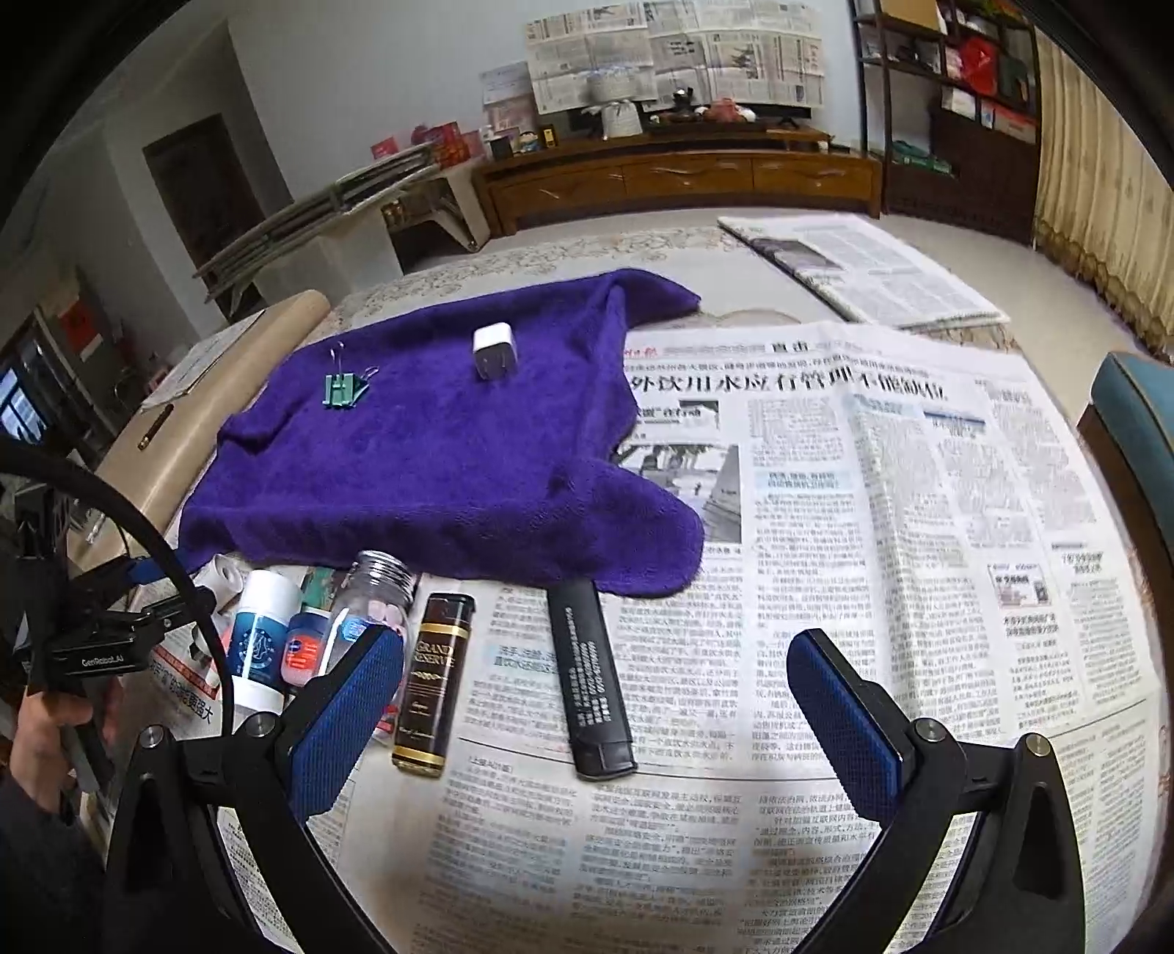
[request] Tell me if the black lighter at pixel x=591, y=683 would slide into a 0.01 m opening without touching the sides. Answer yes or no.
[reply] No.
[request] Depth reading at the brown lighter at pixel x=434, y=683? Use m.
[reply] 0.164 m.
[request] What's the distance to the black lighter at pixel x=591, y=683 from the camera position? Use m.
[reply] 0.153 m from the camera.
